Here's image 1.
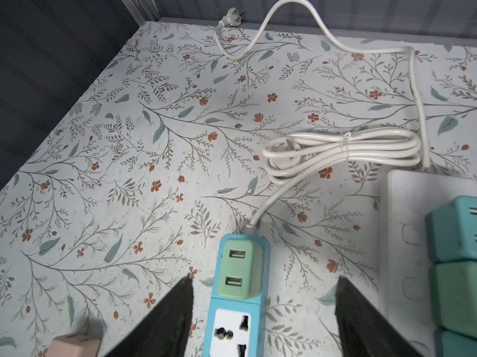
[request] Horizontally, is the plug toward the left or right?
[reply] right
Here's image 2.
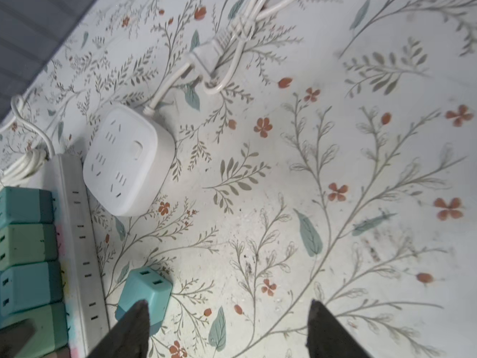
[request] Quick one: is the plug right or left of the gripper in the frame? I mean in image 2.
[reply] left
